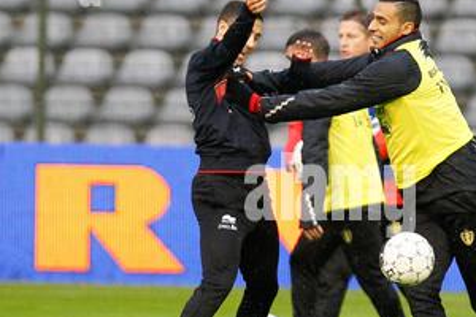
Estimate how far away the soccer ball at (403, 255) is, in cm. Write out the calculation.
Opposite edges: (379, 258), (435, 258)
Actual size ≈ 29.7 cm
Size in pixels = 435 − 379 = 56 px
Focal length ≈ 1820 px
Distance from the camera = focal length × actual size / size in pixels = 1820 × 29.7 / 56 = 965.2 cm
